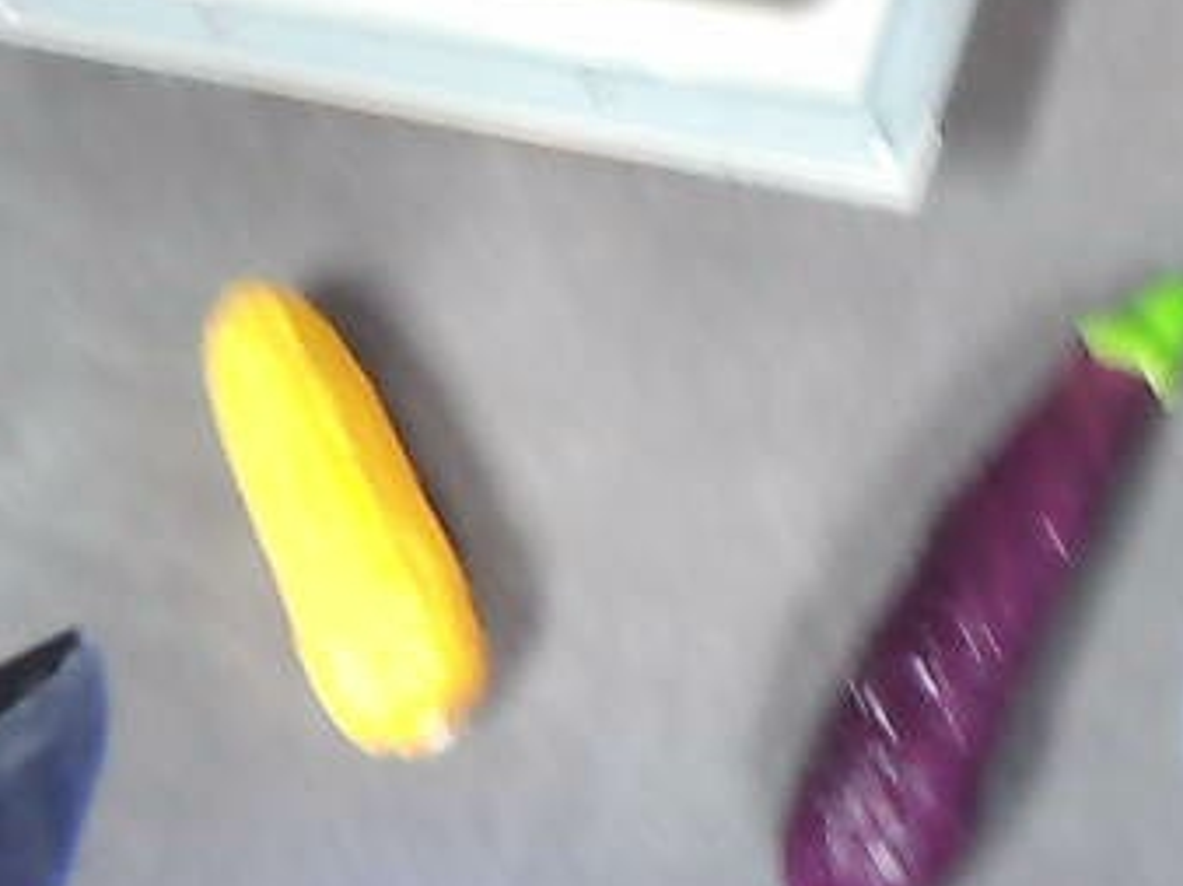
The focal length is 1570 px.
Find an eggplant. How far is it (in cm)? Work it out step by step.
Location: (985, 614)
Edge pixels: (916, 560), (1052, 625)
Span in pixels = √((1052 - 916)² + (625 - 560)²) = 151 px
True span ≈ 3.3 cm
Depth = focal length · true span / span in pixels = 1570 · 3.3 / 151 = 34.3 cm
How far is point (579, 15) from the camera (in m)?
0.41
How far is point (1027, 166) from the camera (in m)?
0.40
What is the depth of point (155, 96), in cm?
49.3
